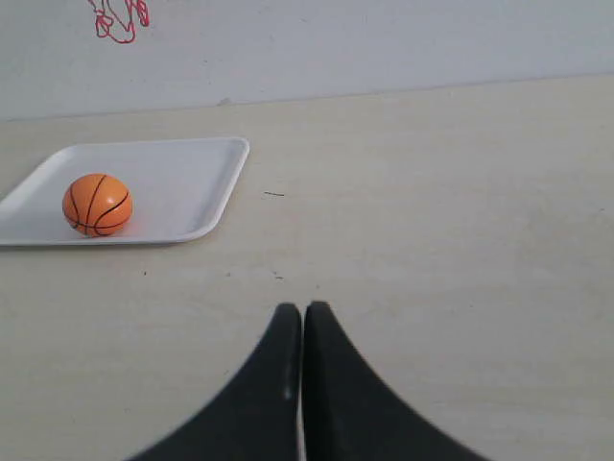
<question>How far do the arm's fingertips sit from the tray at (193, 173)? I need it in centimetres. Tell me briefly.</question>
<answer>Around 44 cm, I'd say.</answer>
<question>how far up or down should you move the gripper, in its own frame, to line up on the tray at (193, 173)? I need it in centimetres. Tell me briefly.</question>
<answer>You'd move 7 cm down.</answer>
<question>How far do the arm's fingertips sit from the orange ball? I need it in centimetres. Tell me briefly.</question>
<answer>Around 36 cm, I'd say.</answer>
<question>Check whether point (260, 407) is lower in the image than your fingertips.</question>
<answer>Yes.</answer>
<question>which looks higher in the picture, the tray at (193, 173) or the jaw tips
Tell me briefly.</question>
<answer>The tray at (193, 173) is higher in the picture.</answer>
